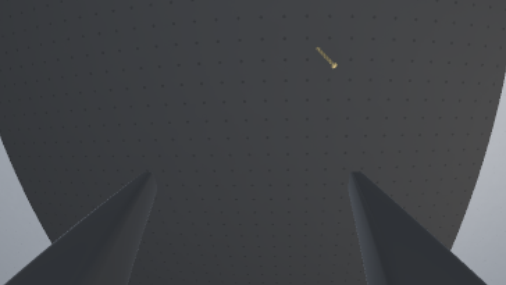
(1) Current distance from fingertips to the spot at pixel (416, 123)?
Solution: 0.358 m
